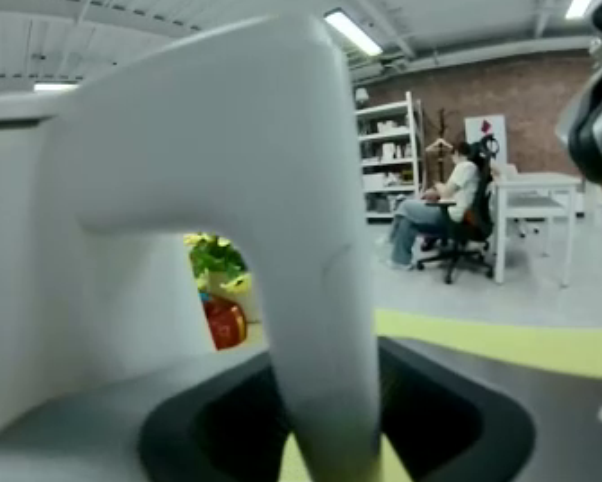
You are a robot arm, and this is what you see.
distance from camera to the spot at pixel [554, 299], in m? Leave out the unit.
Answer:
1.407
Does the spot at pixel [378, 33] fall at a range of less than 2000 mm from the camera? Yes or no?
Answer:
no
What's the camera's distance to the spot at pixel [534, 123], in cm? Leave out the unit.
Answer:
284.3
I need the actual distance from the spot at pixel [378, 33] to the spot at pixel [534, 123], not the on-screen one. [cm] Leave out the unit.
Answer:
260.9
